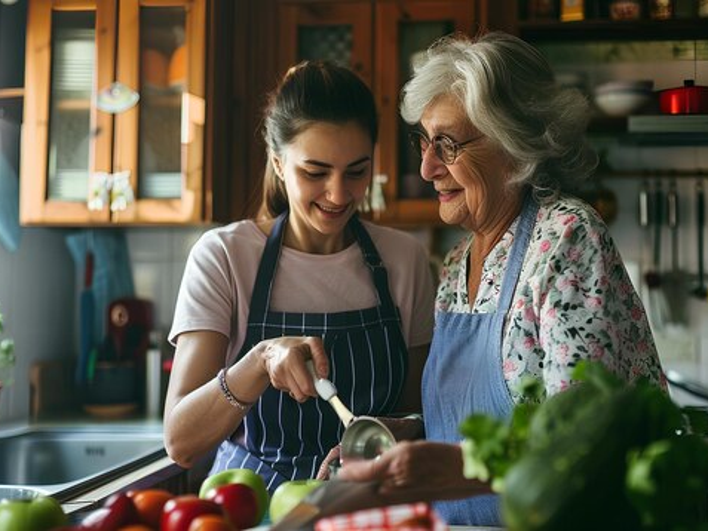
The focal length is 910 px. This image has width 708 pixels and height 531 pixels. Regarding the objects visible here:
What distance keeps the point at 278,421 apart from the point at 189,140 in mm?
1315

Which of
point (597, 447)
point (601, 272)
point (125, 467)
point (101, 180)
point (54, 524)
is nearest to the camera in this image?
point (597, 447)

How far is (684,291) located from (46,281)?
2181 millimetres

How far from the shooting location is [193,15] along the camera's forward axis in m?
2.79

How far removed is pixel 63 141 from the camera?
110 inches

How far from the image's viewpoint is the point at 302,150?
5.42 ft

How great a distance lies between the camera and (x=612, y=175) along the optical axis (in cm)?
314

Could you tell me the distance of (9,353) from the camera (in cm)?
247

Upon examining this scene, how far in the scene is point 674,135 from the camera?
9.68ft

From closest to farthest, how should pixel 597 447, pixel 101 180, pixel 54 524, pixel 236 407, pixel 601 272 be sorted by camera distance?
pixel 597 447, pixel 54 524, pixel 601 272, pixel 236 407, pixel 101 180

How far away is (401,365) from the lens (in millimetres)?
1774

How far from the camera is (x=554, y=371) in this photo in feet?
3.95

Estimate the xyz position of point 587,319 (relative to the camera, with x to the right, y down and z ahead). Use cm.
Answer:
(32, 7, 122)

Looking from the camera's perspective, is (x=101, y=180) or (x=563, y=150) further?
(x=101, y=180)

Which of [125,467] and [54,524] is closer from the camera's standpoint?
[54,524]

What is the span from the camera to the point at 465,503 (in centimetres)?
137

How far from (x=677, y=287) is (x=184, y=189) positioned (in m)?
1.73

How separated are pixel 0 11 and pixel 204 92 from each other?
0.65 meters

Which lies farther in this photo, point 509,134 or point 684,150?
point 684,150

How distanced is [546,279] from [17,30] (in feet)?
7.02

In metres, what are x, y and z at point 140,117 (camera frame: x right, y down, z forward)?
(-0.65, -0.45, 2.78)

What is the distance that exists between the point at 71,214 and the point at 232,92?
24.8 inches

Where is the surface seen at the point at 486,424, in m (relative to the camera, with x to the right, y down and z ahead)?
(0.11, 0.14, 0.77)
